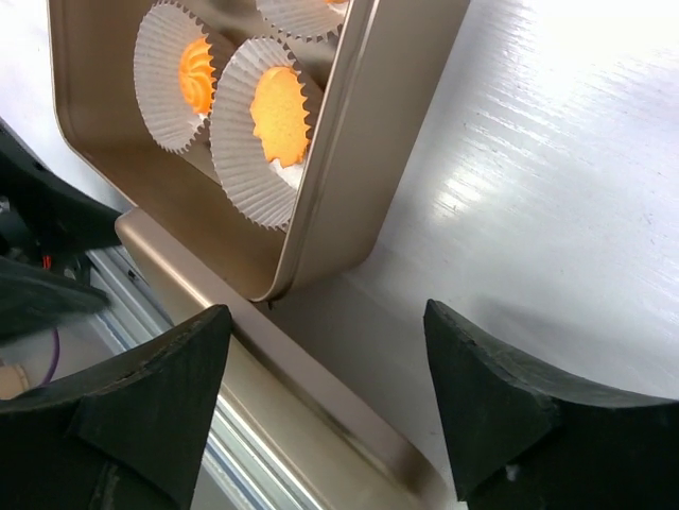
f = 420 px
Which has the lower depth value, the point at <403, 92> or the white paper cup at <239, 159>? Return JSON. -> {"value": "point at <403, 92>"}
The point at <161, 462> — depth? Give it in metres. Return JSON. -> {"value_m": 0.093}
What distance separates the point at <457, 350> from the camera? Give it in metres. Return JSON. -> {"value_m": 0.109}
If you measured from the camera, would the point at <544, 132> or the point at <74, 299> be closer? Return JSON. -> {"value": "point at <544, 132>"}
